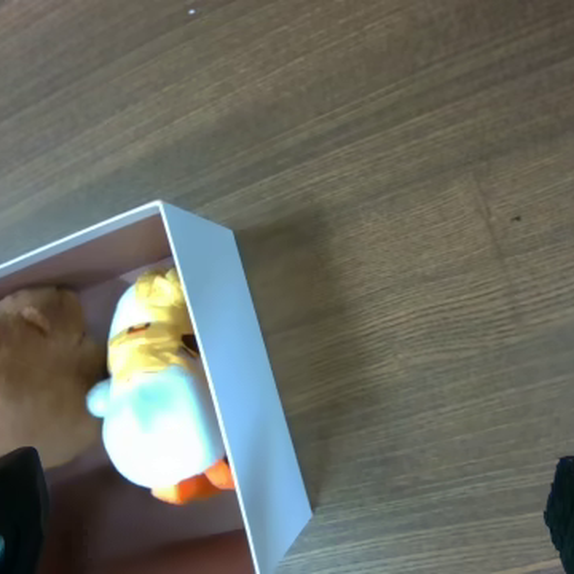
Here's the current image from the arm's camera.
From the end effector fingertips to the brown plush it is 251 millimeters.
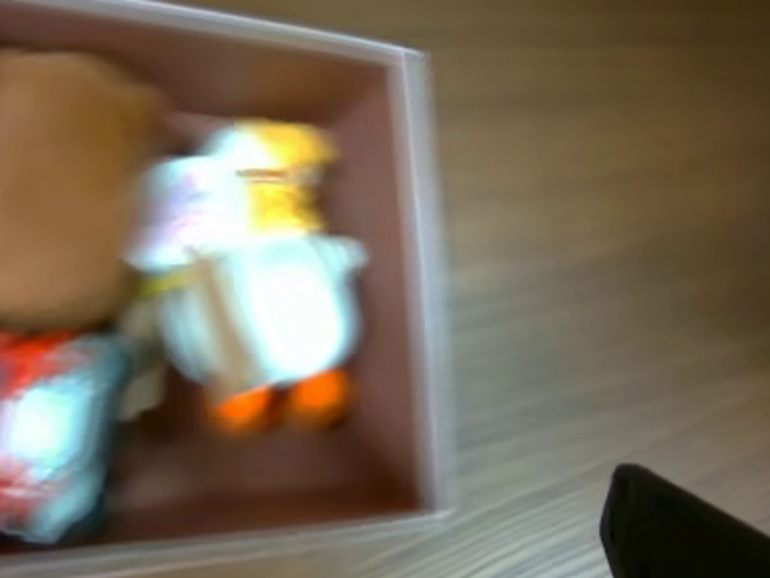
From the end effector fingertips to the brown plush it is 160 millimeters.
